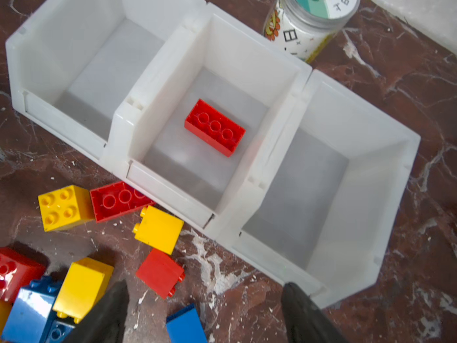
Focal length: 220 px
<question>Seen from the camera, in which direction would pushing the blue lego at (189, 341) sideways first bring it nearer to the blue brick at (57, 331): right or left? Return JSON.</question>
<answer>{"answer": "left"}</answer>
<question>If the blue lego at (189, 341) were pushed toward the left edge of the photo, would it get horizontally farther from the blue brick at (57, 331)? Return JSON.</question>
<answer>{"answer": "no"}</answer>
